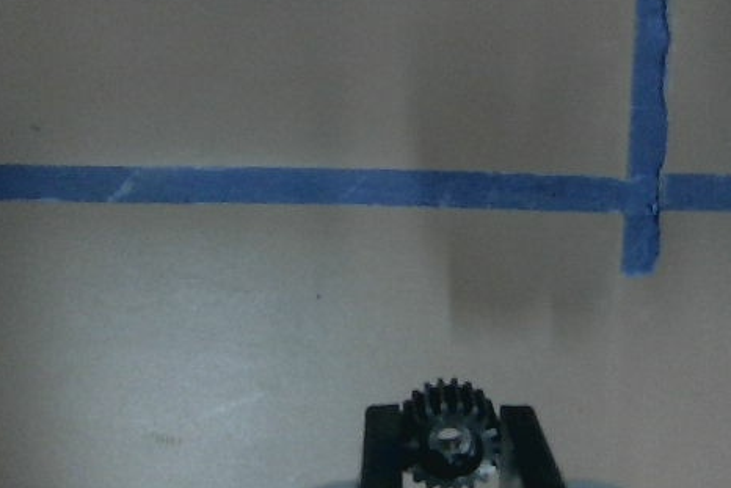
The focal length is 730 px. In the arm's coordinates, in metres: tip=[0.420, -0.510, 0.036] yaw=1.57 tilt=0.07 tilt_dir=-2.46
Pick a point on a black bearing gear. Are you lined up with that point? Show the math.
Black bearing gear: at (446, 438)
Spot straight below the gripper: (449, 452)
Offset right in the image ~ 0.000 m
Offset up in the image ~ 0.004 m
Image right, in the arm's axes = (cos(yaw), sin(yaw)) = (cos(1.57), sin(1.57)) = (0.001, 1.000)
Image up, in the arm's axes = (-sin(yaw), cos(yaw)) = (-1.000, 0.001)
Move = offset right * image right + offset up * image up = 0.000 * (0.001, 1.000) + 0.004 * (-1.000, 0.001) = (-0.004, 0.000) m
New position = tip + move = (0.420, -0.510) + (-0.004, 0.000) = (0.416, -0.510) m
Distance to move = sqrt((-0.004)**2 + 0.000**2) = 0.004 m
Lined up (within 0.02 m)? 0.004 < 0.02, so yes
